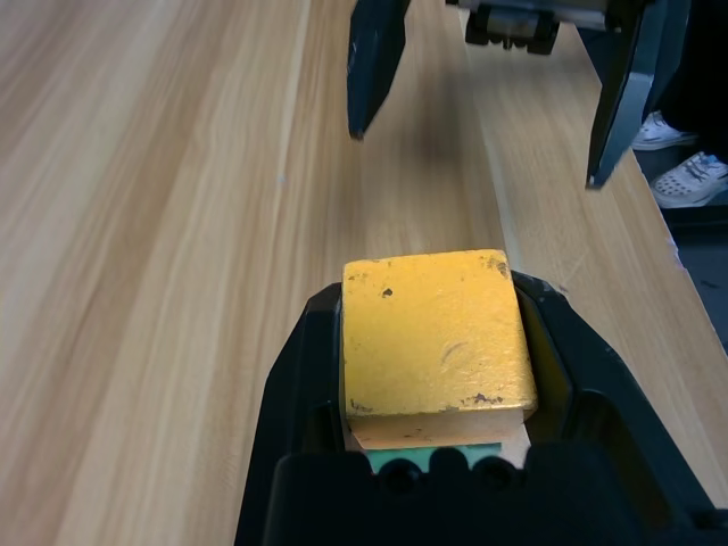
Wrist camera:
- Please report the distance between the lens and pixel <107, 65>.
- Depth: 38.5 centimeters.
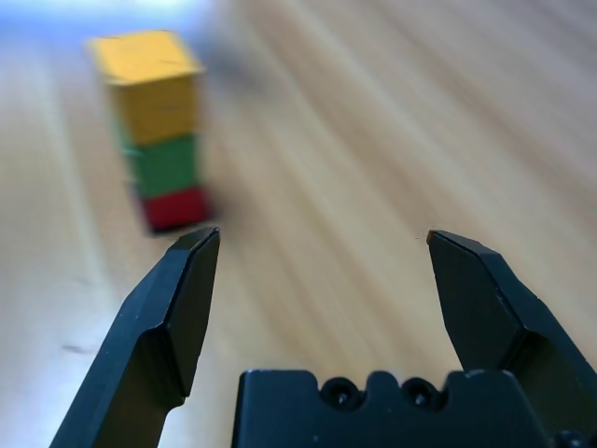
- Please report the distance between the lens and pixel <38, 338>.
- Depth: 19.8 centimeters.
